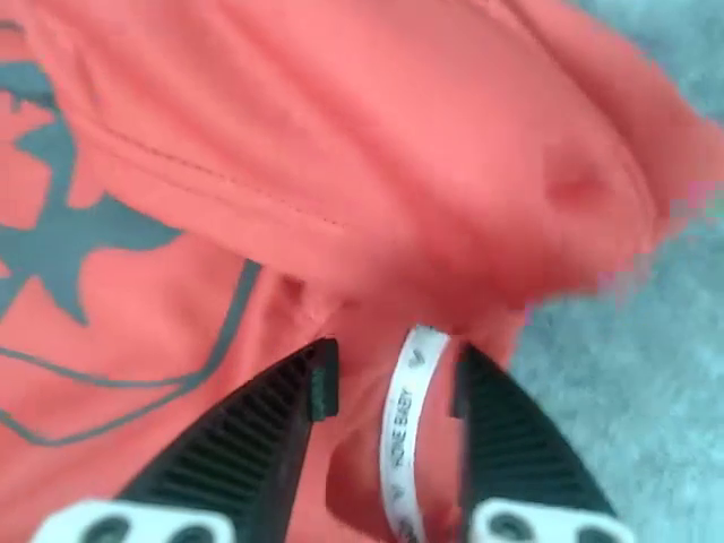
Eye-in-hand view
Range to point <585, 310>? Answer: Around 13.6 cm.
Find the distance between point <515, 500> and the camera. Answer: Around 7.9 cm.
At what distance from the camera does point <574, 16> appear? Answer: Around 10.6 cm.
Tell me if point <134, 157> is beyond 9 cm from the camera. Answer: Yes.
